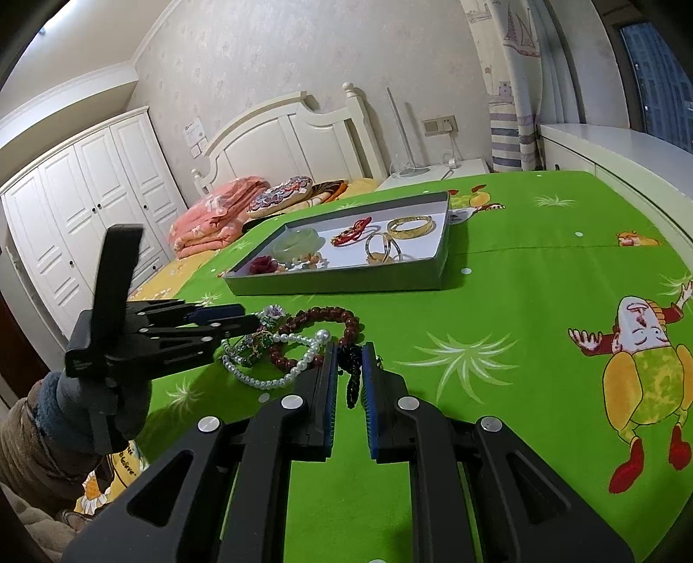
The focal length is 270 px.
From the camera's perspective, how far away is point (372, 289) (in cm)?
25.2

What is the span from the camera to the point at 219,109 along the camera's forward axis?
4.762 feet

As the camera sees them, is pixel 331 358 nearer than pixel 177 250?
Yes

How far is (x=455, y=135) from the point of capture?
110.2 cm

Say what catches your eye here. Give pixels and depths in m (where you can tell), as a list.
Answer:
- white bed (303, 139): 1.379 m
- black cord (352, 381)

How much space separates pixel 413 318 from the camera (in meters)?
0.208

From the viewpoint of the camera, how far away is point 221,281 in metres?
0.438

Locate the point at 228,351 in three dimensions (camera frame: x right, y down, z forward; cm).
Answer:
(-12.2, 6.6, 24.7)

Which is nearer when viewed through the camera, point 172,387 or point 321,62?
point 172,387

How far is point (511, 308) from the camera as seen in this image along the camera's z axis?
174 mm

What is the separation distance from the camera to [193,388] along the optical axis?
0.742 feet

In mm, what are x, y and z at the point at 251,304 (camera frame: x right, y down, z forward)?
(-124, 23, 327)

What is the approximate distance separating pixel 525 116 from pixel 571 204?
0.536 m

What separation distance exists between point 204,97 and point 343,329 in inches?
85.13

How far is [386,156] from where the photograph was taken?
1.316 metres

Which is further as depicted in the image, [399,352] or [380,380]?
[399,352]

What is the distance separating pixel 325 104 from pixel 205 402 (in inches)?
59.99

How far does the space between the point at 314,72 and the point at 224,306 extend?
1489 millimetres
